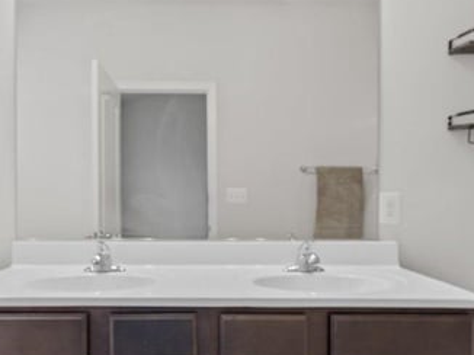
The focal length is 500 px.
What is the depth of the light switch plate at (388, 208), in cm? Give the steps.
Edge pixels: (389, 191), (389, 225)
Actual size ≈ 13.2 cm
Size in the image = 225 − 191 = 34 px
Depth = focal length × actual size / size in the image = 500 × 13.2 / 34 = 194.1 cm
